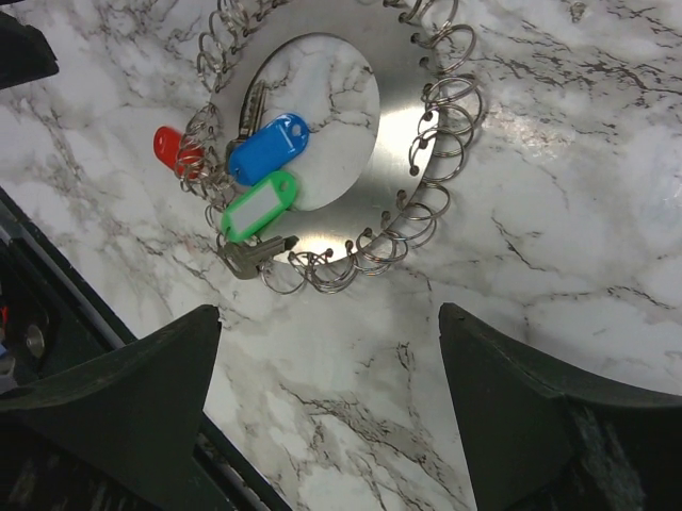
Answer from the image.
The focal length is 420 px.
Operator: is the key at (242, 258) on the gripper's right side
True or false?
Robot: False
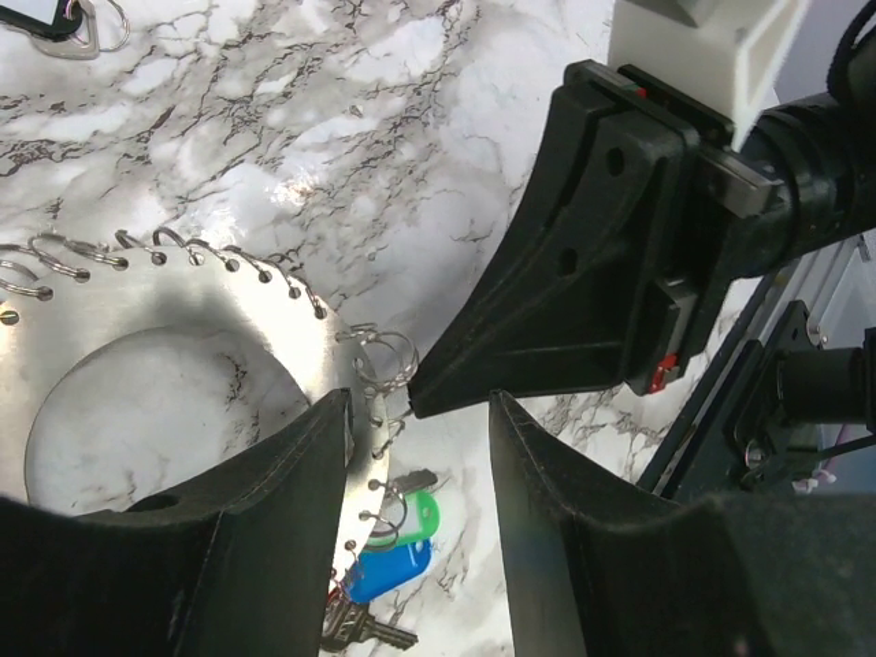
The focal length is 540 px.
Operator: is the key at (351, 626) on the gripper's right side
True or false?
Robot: False
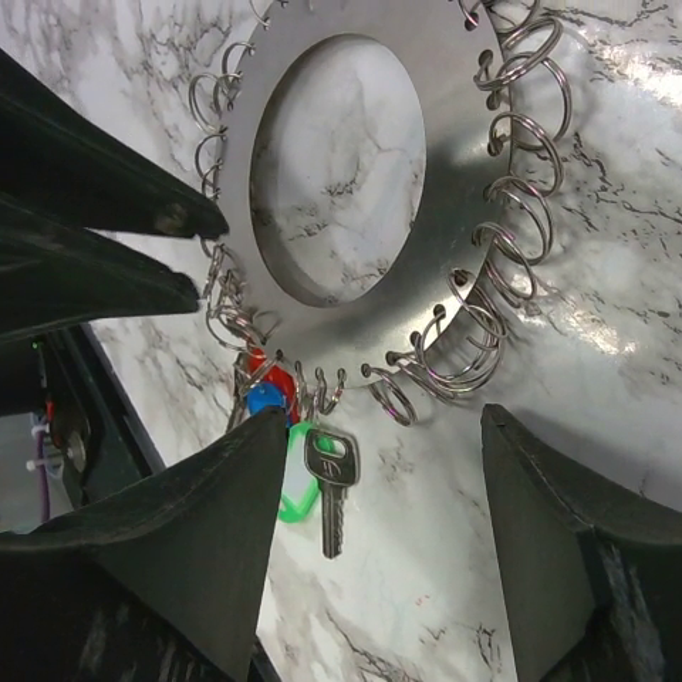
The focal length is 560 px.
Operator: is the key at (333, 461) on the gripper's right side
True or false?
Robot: False
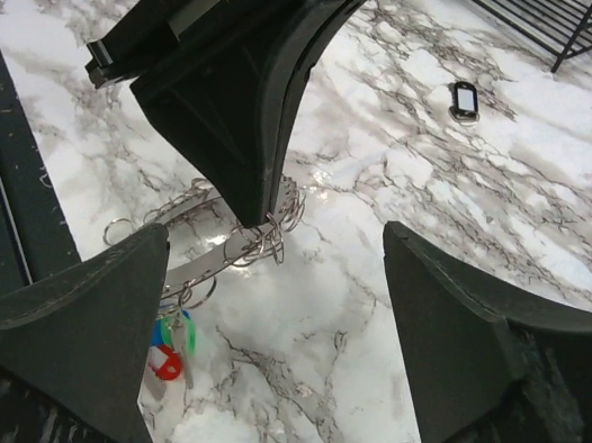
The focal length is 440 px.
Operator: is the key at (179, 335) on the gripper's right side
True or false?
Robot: False
